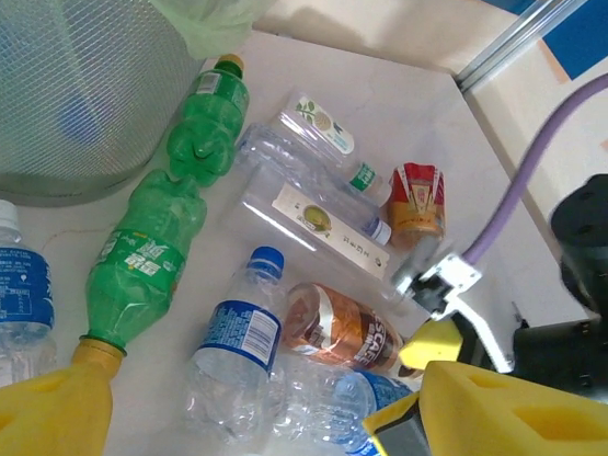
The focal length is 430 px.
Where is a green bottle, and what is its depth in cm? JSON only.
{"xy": [137, 271], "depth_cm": 28.7}
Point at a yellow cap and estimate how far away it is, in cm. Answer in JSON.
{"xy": [93, 351], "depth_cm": 26.7}
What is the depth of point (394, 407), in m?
0.262
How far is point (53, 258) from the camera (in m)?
0.323
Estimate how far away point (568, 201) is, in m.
0.204
